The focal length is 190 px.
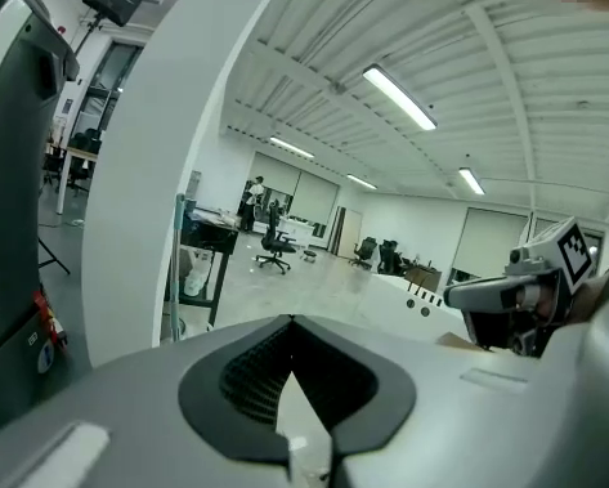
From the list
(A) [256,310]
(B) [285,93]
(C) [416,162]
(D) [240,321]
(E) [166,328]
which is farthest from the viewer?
(C) [416,162]

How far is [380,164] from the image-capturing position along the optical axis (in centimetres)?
448.9

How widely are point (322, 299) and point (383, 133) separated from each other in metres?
2.735

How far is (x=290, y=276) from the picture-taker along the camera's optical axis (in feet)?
11.051

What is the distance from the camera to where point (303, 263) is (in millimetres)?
4493

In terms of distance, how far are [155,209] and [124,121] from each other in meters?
0.251

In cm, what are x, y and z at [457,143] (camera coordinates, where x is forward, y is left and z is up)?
(242.8, -249.0, 153.0)

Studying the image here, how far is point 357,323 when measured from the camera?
233.9 centimetres

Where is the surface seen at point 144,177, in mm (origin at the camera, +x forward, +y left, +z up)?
(381, 406, 164)

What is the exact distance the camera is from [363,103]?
2.386 metres

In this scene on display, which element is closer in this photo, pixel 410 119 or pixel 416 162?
pixel 410 119

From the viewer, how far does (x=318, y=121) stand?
3.329 metres

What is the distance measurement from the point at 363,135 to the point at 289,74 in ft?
6.561

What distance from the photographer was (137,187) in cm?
37.9

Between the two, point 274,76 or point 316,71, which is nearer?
point 316,71

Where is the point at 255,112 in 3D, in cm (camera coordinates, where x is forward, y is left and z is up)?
(350.2, 102.0, 281.0)

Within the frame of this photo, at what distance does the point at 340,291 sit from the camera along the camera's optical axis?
3.368 meters

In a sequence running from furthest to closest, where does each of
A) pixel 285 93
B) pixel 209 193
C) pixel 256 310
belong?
1. pixel 209 193
2. pixel 285 93
3. pixel 256 310

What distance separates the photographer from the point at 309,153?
449.0 centimetres

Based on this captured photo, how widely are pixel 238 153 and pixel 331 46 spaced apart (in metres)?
3.808

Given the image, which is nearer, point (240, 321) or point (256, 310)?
point (240, 321)

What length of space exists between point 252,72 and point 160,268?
3198 millimetres

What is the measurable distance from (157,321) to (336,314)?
2.189 metres
